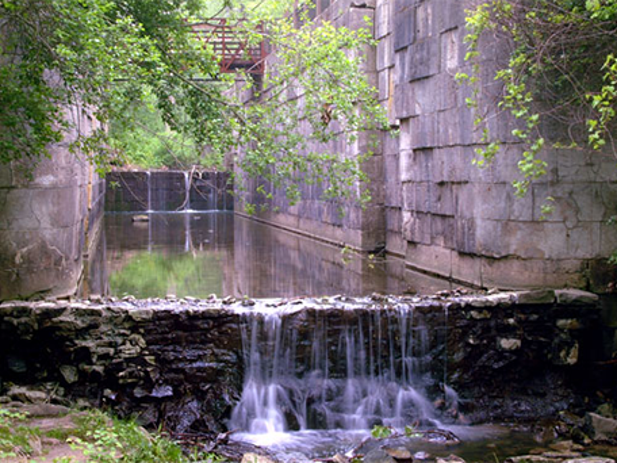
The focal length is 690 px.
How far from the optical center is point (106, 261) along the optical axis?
12.6m

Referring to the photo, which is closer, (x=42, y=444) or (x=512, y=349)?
(x=42, y=444)

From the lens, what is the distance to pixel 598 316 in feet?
26.3

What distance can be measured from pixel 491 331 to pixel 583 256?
154 centimetres

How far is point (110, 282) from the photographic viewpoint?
10.3 meters

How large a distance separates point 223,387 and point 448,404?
238cm

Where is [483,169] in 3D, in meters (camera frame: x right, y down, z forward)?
(2.28, -0.80, 9.10)

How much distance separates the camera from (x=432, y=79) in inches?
414

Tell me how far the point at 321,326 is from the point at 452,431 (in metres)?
1.68

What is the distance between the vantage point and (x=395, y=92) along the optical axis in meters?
11.9

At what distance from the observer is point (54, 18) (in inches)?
245

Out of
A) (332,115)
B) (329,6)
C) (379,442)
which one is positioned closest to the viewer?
(379,442)

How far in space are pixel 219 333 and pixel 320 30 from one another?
4.51 metres

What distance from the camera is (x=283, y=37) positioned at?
9.10m

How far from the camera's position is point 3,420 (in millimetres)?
4964

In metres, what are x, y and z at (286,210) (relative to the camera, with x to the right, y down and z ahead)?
(-0.65, -0.61, 20.04)

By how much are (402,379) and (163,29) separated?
208 inches

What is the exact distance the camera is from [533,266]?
8518 mm

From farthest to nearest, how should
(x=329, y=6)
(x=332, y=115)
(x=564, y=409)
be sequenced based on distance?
(x=329, y=6), (x=332, y=115), (x=564, y=409)

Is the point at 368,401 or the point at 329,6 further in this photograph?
the point at 329,6

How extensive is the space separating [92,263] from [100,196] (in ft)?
33.2

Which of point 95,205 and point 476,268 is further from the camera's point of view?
point 95,205

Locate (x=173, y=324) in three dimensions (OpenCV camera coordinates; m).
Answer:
(-1.39, 0.96, 7.13)
